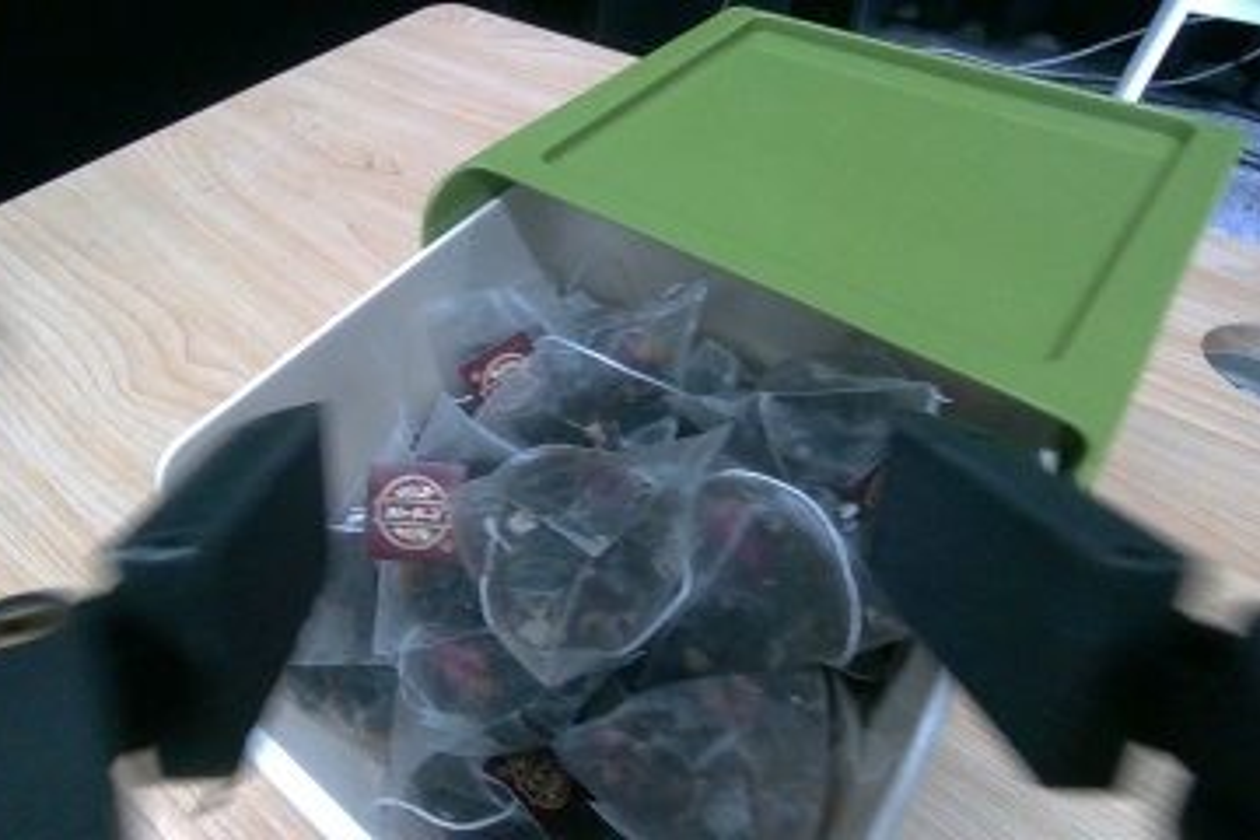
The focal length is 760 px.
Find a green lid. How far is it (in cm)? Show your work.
Location: (960, 201)
Edges: (583, 96), (1167, 304)
Apparent span = √((1167 - 583)² + (304 - 96)²) = 620 px
Real span ≈ 13.6 cm
Depth = focal length × real span / apparent span = 760 × 13.6 / 620 = 16.7 cm
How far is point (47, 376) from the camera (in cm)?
32.8
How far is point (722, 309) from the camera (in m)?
0.170
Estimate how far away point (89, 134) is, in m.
0.726
